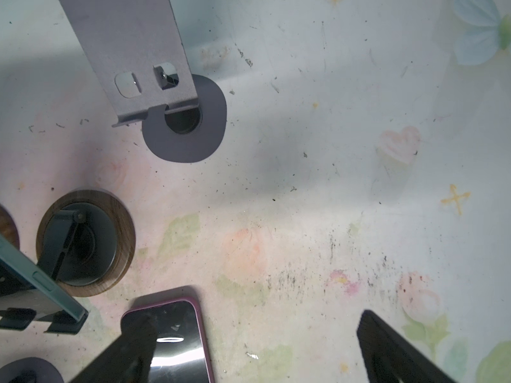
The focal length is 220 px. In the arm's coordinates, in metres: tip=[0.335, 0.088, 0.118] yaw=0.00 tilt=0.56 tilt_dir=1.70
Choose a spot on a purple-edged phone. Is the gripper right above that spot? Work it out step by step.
Purple-edged phone: at (181, 358)
Where the gripper would land: (261, 268)
Error right in the image ≈ -0.071 m
Error up in the image ≈ -0.071 m
Image right, in the arm's axes = (cos(yaw), sin(yaw)) = (cos(0.00), sin(0.00)) = (1.000, 0.000)
Image up, in the arm's axes = (-sin(yaw), cos(yaw)) = (0.000, 1.000)
Move = error right × image right + error up × image up = -0.071 × (1.000, 0.000) + (-0.071) × (0.000, 1.000) = (-0.071, -0.071) m
Target = tip + move = (0.335, 0.088) + (-0.071, -0.071) = (0.264, 0.017) m
Distance to move = √((-0.071)² + (-0.071)²) = 0.100 m
Lined up (within 0.02 m)? 0.100 ≥ 0.02, so no
